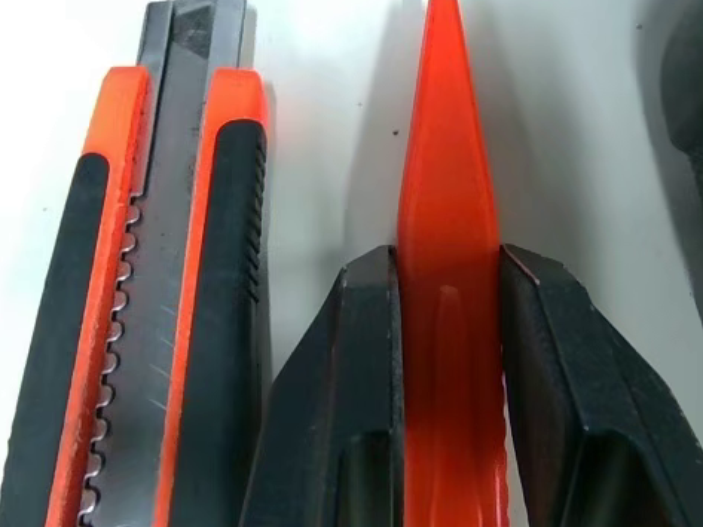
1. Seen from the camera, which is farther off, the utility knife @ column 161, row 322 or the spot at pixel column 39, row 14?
spot at pixel column 39, row 14
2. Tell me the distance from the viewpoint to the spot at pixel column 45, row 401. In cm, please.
9.0
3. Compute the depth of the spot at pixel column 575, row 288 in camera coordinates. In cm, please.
7.6
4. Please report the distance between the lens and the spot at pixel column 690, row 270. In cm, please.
9.8
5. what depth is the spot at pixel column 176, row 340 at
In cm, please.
9.3
